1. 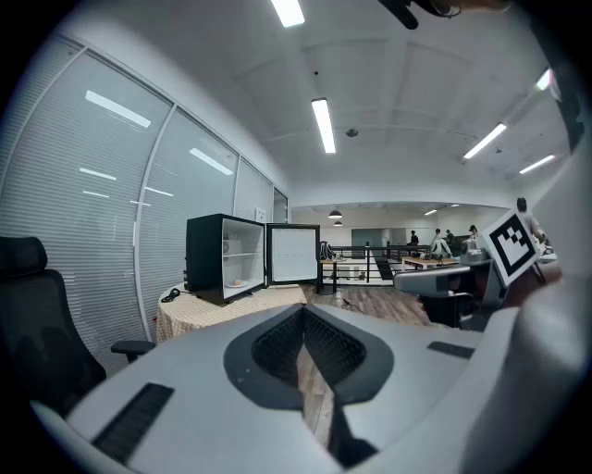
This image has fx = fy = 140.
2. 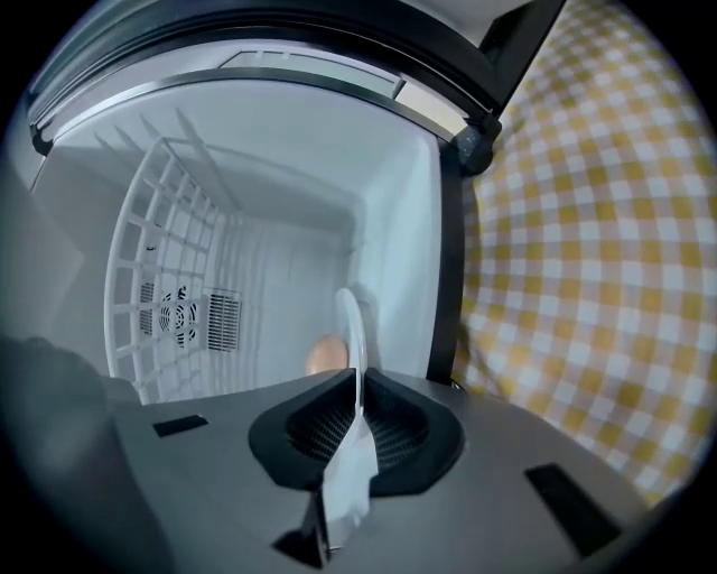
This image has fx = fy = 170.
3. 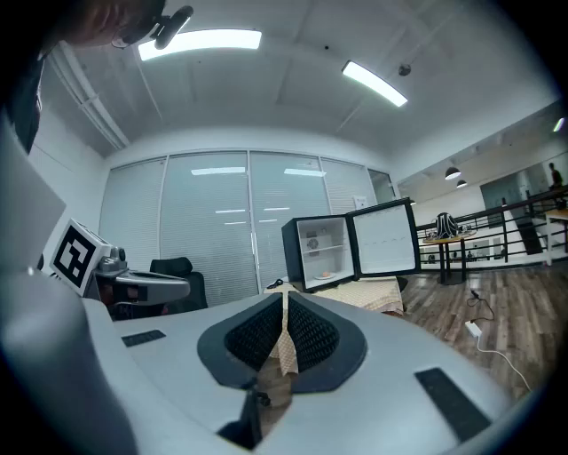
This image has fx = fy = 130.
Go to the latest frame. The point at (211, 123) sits 1.6 metres from the camera.
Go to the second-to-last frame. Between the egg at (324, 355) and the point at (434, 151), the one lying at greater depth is the egg at (324, 355).
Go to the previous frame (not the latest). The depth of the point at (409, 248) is 0.1 metres.
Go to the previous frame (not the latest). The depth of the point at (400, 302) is 0.1 metres.
